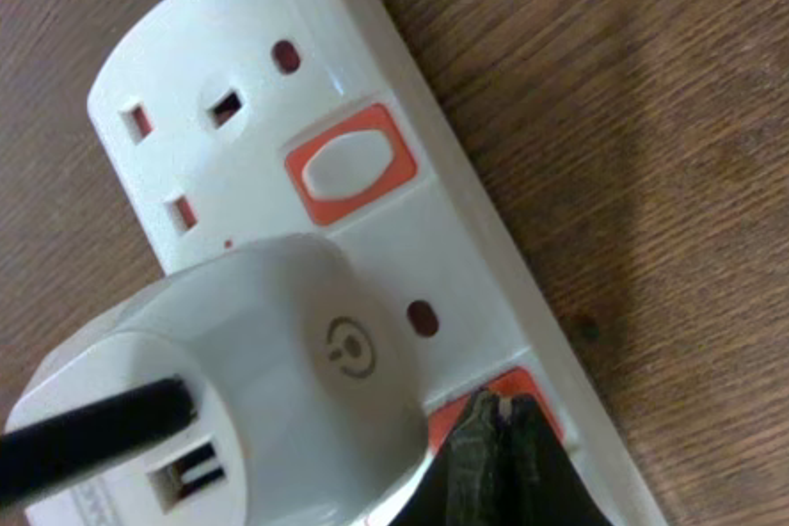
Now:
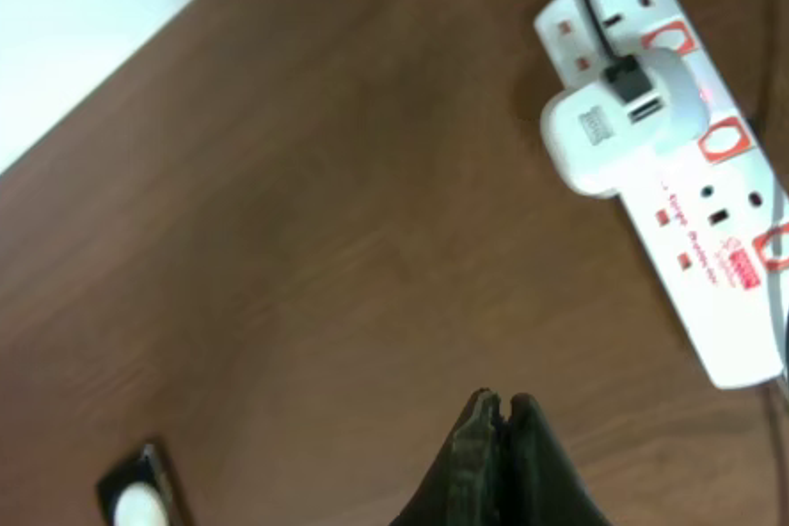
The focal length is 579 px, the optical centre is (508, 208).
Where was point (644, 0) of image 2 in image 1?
[284, 55]
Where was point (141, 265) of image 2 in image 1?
out of view
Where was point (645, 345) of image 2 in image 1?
out of view
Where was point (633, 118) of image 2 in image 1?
[167, 489]
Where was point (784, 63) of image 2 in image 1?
[651, 186]
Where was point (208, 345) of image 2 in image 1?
out of view
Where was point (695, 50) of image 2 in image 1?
[413, 188]
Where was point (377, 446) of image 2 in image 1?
out of view
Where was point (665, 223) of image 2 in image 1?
out of view
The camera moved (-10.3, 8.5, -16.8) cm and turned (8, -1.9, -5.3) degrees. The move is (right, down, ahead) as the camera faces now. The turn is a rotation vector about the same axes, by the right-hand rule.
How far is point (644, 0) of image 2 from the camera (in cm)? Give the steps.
Same point in image 1: (284, 55)
Lens distortion: small
With the camera's turn undone = (284, 55) rotated by (-8, 1.9, 5.3) degrees = (323, 122)
Disparity in x = 323 - 644 = -321 px
Pixels from centre = 323 - 508 = -185 px
Depth = (focal length * move right - pixels from centre * move ahead) / disparity = (579 * (-10.3) - (-185) * (-16.8)) / (-321) = (-5963.7 - 3108) / (-321) = -9071.7 / (-321) = 28.3 cm
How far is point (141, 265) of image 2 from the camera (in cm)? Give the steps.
Same point in image 1: out of view, so can't triangulate
Depth by eye: about 44.7 cm
